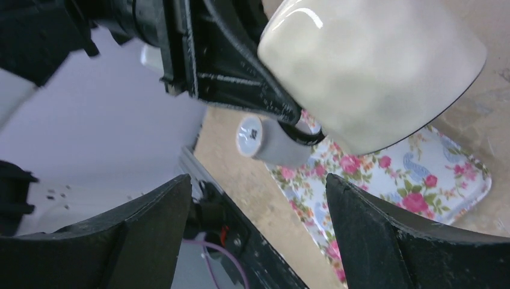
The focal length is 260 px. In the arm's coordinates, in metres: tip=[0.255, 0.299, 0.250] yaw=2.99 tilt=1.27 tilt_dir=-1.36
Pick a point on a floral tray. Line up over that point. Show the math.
Floral tray: pixel (422, 174)
Spot straight below the gripper: (412, 209)
Error right in the picture ≈ 0.018 m
Error up in the picture ≈ 0.037 m
Picture right, in the arm's axes = (cos(yaw), sin(yaw)) = (cos(2.99), sin(2.99)) = (-0.989, 0.151)
Picture up, in the arm's axes = (-sin(yaw), cos(yaw)) = (-0.151, -0.989)
Move = error right * picture right + error up * picture up = 0.018 * (-0.989, 0.151) + 0.037 * (-0.151, -0.989) = (-0.023, -0.034) m
Target = tip + move = (0.255, 0.299) + (-0.023, -0.034) = (0.232, 0.265) m
Length of the move = sqrt((-0.023)^2 + (-0.034)^2) = 0.041 m
Lined up before moving (within 0.02 m)? 0.041 >= 0.02, so no
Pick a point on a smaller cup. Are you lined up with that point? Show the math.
Smaller cup: pixel (264, 144)
Spot straight below the gripper: (412, 209)
Error right in the picture ≈ -0.152 m
Error up in the picture ≈ 0.096 m
Picture right, in the arm's axes = (cos(yaw), sin(yaw)) = (cos(2.99), sin(2.99)) = (-0.989, 0.151)
Picture up, in the arm's axes = (-sin(yaw), cos(yaw)) = (-0.151, -0.989)
Move = error right * picture right + error up * picture up = -0.152 * (-0.989, 0.151) + 0.096 * (-0.151, -0.989) = (0.136, -0.118) m
Target = tip + move = (0.255, 0.299) + (0.136, -0.118) = (0.391, 0.181) m
Length of the move = sqrt(0.136^2 + (-0.118)^2) = 0.180 m
Lined up (within 0.02 m)? 0.180 >= 0.02, so no
